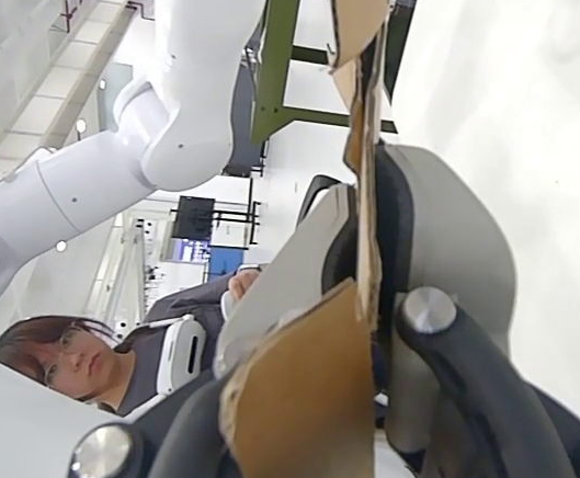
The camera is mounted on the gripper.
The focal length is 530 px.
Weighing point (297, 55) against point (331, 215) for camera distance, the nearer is point (331, 215).
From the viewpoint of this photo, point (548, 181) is 351 millimeters away.
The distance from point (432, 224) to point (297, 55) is 920 millimeters.
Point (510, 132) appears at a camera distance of 406 millimeters.
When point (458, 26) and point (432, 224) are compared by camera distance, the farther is point (458, 26).
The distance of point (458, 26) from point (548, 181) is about 247 millimeters.
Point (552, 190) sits 348 millimeters from the camera.
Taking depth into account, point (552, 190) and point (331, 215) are 296 millimeters apart.
